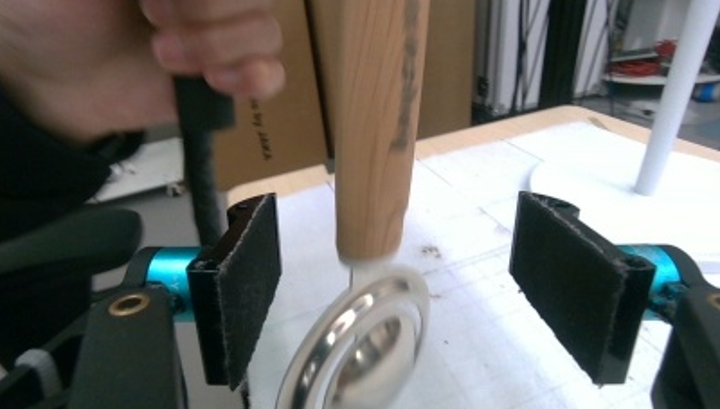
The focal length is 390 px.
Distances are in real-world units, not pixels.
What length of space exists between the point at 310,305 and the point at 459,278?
12.3cm

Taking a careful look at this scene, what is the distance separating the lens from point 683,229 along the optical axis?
328 millimetres

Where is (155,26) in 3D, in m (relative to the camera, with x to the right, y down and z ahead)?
(-0.082, -0.072, 0.156)

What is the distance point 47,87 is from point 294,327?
21.1 cm

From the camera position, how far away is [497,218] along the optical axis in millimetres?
387

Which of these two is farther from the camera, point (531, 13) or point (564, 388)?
point (531, 13)

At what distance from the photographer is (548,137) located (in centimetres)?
53.8

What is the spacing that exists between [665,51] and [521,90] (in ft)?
6.50

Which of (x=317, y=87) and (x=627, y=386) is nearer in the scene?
(x=627, y=386)

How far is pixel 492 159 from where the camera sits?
1.650 ft

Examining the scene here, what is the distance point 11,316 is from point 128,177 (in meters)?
2.08

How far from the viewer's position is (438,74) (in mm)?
1946

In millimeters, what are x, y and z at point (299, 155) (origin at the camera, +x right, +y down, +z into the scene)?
(-299, -241, 1943)

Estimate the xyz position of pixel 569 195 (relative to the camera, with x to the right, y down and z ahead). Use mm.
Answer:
(208, -9, 389)

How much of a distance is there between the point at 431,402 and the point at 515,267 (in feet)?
0.48

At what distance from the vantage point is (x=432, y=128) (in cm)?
207.4

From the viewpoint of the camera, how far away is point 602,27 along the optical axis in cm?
229.8

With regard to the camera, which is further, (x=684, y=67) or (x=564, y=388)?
(x=684, y=67)

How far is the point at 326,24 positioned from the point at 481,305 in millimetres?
1587

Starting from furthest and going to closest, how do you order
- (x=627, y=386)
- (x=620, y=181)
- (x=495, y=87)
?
(x=495, y=87)
(x=620, y=181)
(x=627, y=386)

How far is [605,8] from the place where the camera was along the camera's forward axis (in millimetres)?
2247

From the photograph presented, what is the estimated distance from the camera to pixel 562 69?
1323 millimetres

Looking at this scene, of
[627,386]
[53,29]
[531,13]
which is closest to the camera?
[53,29]
